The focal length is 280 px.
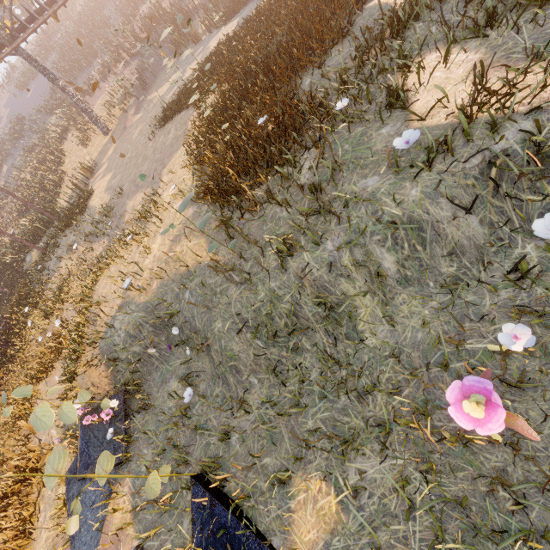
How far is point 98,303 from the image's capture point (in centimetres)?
681

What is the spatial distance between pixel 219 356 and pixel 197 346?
0.62 m

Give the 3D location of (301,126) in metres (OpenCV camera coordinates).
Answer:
(0.43, -2.45, 4.54)

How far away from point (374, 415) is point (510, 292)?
1930 mm

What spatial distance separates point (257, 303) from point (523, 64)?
3843 mm

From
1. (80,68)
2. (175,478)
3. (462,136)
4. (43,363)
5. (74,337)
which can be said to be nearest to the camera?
(462,136)

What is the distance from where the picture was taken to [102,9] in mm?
41781

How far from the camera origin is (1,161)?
39.1 m

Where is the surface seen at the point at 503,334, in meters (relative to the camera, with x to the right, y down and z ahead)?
(1.99, 0.52, 2.40)

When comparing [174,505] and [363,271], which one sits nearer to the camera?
[363,271]

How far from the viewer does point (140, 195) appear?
35.4ft

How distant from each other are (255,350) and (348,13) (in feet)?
24.1

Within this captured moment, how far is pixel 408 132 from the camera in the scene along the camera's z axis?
8.97ft

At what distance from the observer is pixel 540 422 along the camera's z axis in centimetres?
231

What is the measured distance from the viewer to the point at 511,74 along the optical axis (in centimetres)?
286

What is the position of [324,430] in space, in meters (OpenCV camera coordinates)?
(0.59, 1.84, 3.27)

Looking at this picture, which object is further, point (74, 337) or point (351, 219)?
point (74, 337)

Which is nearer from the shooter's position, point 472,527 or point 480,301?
point 472,527

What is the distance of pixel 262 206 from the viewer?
13.7ft

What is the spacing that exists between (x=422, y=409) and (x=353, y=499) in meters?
1.16

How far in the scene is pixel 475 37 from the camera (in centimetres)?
332

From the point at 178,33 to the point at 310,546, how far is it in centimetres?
2804

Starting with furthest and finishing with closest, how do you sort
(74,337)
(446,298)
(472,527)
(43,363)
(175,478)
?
(43,363) > (74,337) > (175,478) > (446,298) > (472,527)
